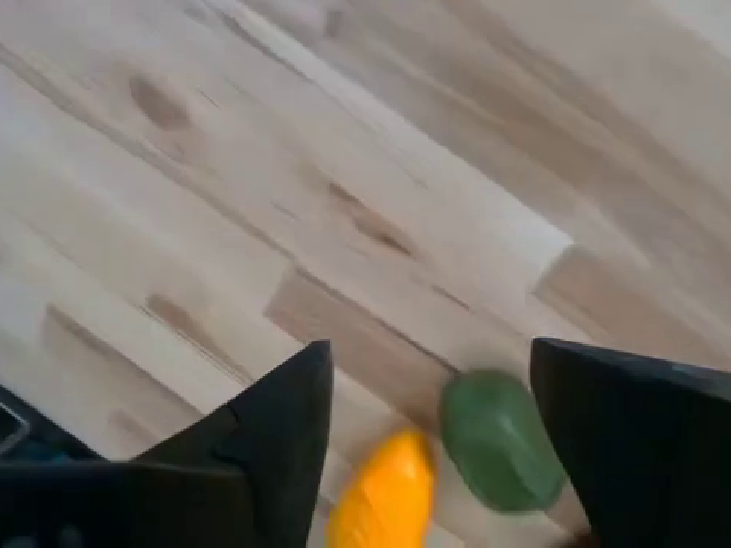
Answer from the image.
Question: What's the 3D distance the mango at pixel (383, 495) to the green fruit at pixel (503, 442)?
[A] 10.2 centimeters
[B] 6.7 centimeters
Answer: [B] 6.7 centimeters

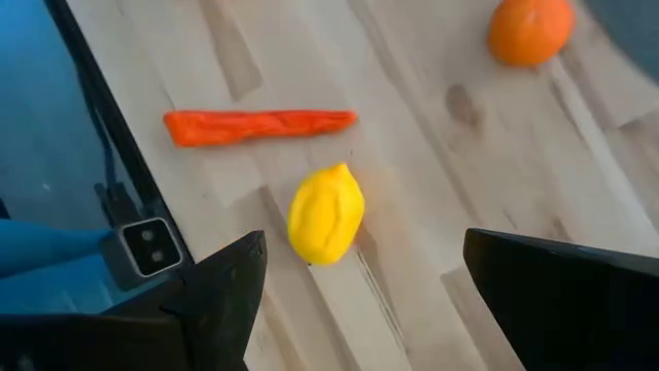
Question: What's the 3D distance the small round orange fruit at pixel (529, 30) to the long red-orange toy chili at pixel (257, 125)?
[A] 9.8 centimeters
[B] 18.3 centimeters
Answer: [B] 18.3 centimeters

